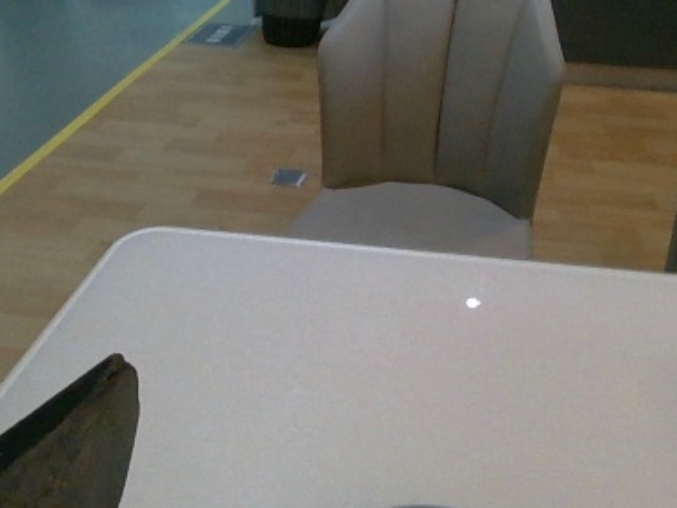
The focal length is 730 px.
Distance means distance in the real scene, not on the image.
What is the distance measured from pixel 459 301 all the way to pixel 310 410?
21.1 cm

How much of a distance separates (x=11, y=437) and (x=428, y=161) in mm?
1299

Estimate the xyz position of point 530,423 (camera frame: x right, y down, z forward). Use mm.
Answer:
(155, 136, 581)

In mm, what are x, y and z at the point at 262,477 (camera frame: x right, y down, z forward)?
(-54, 162, 534)

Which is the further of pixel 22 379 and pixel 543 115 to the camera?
pixel 543 115

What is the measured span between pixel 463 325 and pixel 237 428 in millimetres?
240

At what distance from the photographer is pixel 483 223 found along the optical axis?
1289 mm

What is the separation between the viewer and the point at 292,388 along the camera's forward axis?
2.033ft

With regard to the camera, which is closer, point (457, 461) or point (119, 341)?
point (457, 461)

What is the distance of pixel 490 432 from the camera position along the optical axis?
0.573 m

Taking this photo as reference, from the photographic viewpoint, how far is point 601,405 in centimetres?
60.0

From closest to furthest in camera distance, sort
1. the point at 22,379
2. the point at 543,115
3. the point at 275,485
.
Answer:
the point at 275,485, the point at 22,379, the point at 543,115

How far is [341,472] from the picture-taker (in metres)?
0.538

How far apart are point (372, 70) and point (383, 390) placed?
30.63 inches

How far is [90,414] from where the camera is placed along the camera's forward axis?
8.6 cm

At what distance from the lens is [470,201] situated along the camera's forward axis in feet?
4.438

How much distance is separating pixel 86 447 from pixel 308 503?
455 millimetres

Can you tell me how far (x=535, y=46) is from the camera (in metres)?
1.140

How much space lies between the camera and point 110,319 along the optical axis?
70.2cm

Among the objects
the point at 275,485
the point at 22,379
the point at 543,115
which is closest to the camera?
the point at 275,485

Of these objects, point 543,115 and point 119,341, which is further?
point 543,115

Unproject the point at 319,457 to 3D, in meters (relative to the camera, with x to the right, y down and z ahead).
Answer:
(-0.014, 0.153, 0.551)

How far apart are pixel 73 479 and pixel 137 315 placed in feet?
2.112
